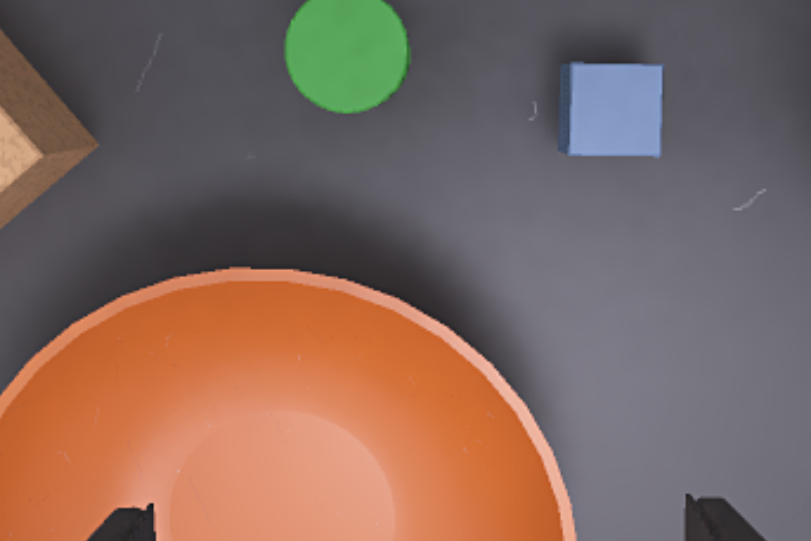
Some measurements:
how far left-right is the cylinder relative to the hand
Give it in centimeters. Digits only. Use signs: + is left. 1.7
how far left-right is the block at x=611, y=109 relative to the hand
Give it in centimeters. Digits only. Count left as positive. -4.9
how far left-right is the spot at pixel x=691, y=268 relative to the hand
Give it in centimeters. Digits only. Positive means left. -7.7
Does the TCP fall short of the block at x=611, y=109 after 7.3 cm along its heading? yep
